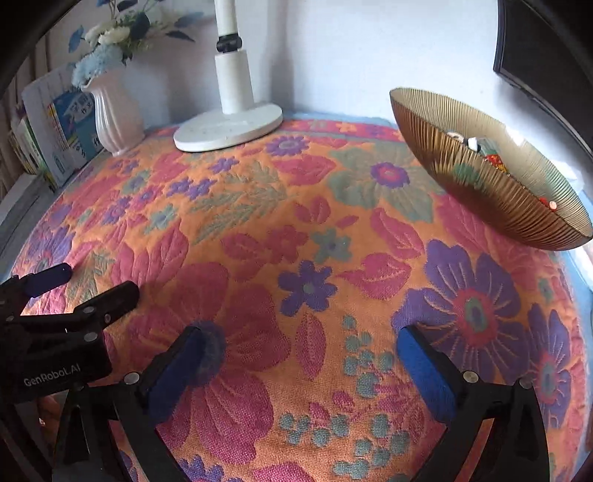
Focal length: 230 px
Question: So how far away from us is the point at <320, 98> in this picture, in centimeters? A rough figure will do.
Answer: About 31 cm.

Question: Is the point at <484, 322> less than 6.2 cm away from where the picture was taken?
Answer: No

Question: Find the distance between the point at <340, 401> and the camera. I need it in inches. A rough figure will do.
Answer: It's 4 in away.

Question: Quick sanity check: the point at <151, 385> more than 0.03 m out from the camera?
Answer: Yes

